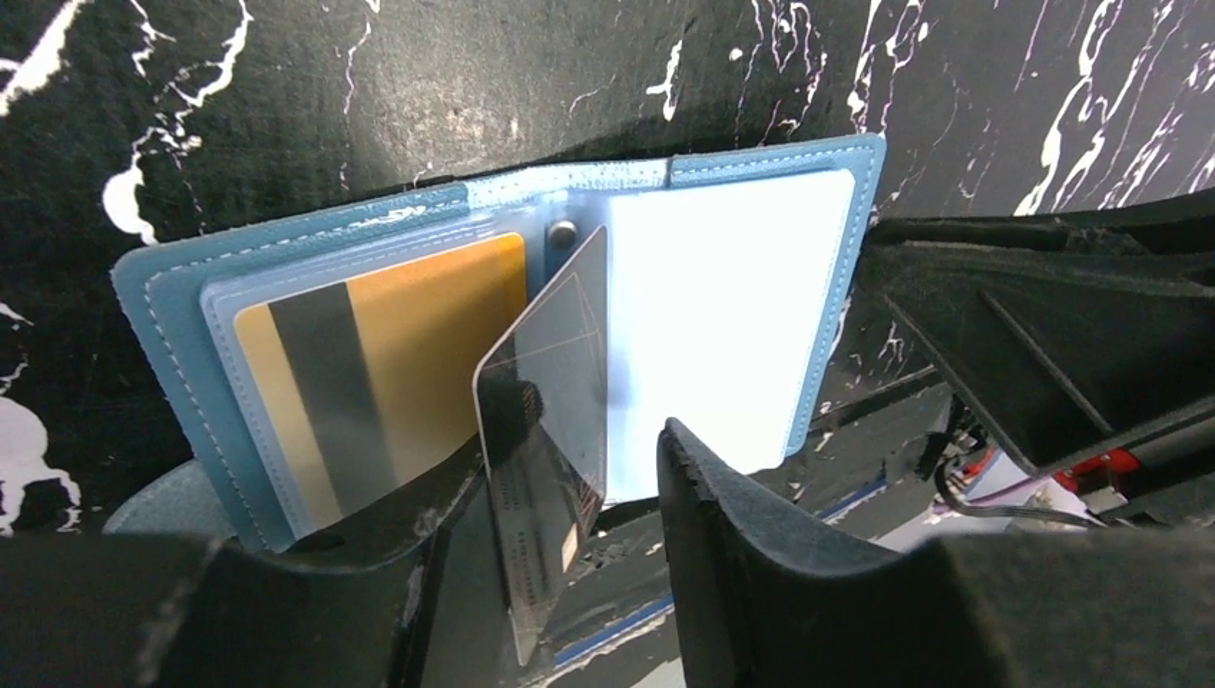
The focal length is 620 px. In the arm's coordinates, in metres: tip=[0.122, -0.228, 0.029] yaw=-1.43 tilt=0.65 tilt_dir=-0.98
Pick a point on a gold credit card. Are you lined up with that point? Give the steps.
Gold credit card: pixel (416, 330)
Where the gripper would land, going straight down: (586, 423)
Error right in the picture ≈ -0.034 m
Error up in the picture ≈ 0.034 m
Picture right, in the arm's axes = (cos(yaw), sin(yaw)) = (cos(-1.43), sin(-1.43)) = (0.140, -0.990)
Picture up, in the arm's axes = (-sin(yaw), cos(yaw)) = (0.990, 0.140)
Move = error right × picture right + error up × picture up = -0.034 × (0.140, -0.990) + 0.034 × (0.990, 0.140) = (0.029, 0.038) m
Target = tip + move = (0.122, -0.228) + (0.029, 0.038) = (0.151, -0.190) m
Distance to move = √(0.029² + 0.038²) = 0.048 m
Lined up (within 0.02 m)? 0.048 ≥ 0.02, so no
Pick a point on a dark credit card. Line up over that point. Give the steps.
Dark credit card: pixel (552, 359)
Where the gripper would land, going straight down: (586, 423)
Error right in the picture ≈ -0.014 m
Error up in the picture ≈ 0.030 m
Picture right, in the arm's axes = (cos(yaw), sin(yaw)) = (cos(-1.43), sin(-1.43)) = (0.140, -0.990)
Picture up, in the arm's axes = (-sin(yaw), cos(yaw)) = (0.990, 0.140)
Move = error right × picture right + error up × picture up = -0.014 × (0.140, -0.990) + 0.030 × (0.990, 0.140) = (0.028, 0.018) m
Target = tip + move = (0.122, -0.228) + (0.028, 0.018) = (0.150, -0.210) m
Distance to move = √(0.028² + 0.018²) = 0.033 m
Lined up already (within 0.02 m)? 0.033 ≥ 0.02, so no
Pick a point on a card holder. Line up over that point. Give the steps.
Card holder: pixel (731, 301)
Where the gripper would land, going straight down: (586, 423)
Error right in the picture ≈ 0.039 m
Error up in the picture ≈ 0.024 m
Picture right, in the arm's axes = (cos(yaw), sin(yaw)) = (cos(-1.43), sin(-1.43)) = (0.140, -0.990)
Picture up, in the arm's axes = (-sin(yaw), cos(yaw)) = (0.990, 0.140)
Move = error right × picture right + error up × picture up = 0.039 × (0.140, -0.990) + 0.024 × (0.990, 0.140) = (0.029, -0.035) m
Target = tip + move = (0.122, -0.228) + (0.029, -0.035) = (0.151, -0.263) m
Distance to move = √(0.029² + (-0.035)²) = 0.045 m
Lined up already (within 0.02 m)? 0.045 ≥ 0.02, so no
